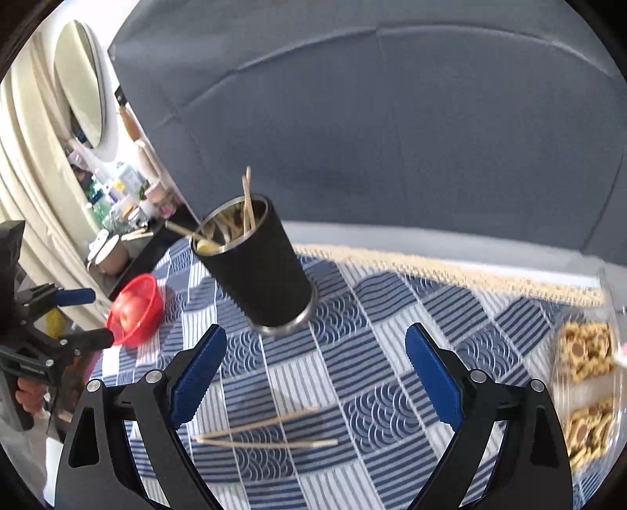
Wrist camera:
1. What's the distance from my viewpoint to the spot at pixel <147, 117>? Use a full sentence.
Seen from the camera, the spot at pixel <147, 117> lies at a depth of 395 mm.
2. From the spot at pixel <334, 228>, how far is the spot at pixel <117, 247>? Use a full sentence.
distance from the spot at pixel <334, 228> to the spot at pixel <117, 247> is roughly 546 mm
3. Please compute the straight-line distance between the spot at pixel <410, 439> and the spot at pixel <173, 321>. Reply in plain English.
Straight-line distance, the spot at pixel <410, 439> to the spot at pixel <173, 321>: 433 mm.
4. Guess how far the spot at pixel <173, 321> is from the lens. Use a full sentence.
The spot at pixel <173, 321> is at a depth of 402 mm.
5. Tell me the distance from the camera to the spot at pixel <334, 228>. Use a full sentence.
Along the camera's viewing axis, the spot at pixel <334, 228> is 446 mm out.
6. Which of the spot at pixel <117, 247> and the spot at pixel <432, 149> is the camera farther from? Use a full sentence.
Between the spot at pixel <117, 247> and the spot at pixel <432, 149>, the object deeper in the scene is the spot at pixel <117, 247>.
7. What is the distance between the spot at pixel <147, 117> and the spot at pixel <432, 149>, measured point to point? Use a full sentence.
Going straight from the spot at pixel <147, 117> to the spot at pixel <432, 149> covers 597 mm.
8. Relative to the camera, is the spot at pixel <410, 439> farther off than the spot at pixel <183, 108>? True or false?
False
